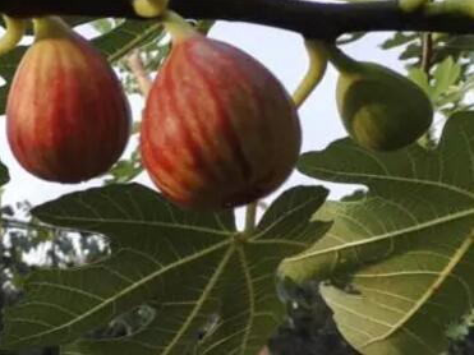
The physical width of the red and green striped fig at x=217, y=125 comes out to 0.046 m.
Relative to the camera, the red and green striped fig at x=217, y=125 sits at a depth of 0.584 m.
